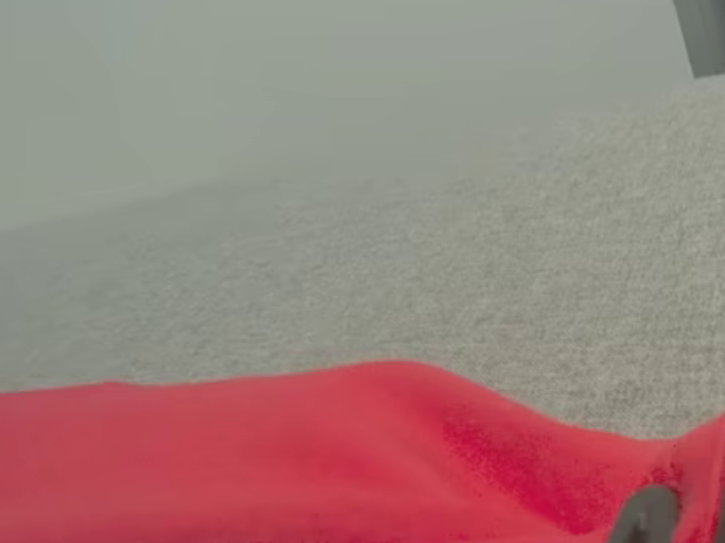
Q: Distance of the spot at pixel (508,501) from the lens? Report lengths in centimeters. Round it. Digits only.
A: 14
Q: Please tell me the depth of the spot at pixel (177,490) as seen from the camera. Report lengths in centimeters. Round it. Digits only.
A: 16
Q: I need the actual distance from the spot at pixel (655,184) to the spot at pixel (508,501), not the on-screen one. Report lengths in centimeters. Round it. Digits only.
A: 15
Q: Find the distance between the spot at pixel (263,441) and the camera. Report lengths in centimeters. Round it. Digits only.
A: 16
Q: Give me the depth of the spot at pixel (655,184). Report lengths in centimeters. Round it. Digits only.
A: 26
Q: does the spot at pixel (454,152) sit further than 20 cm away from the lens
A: yes
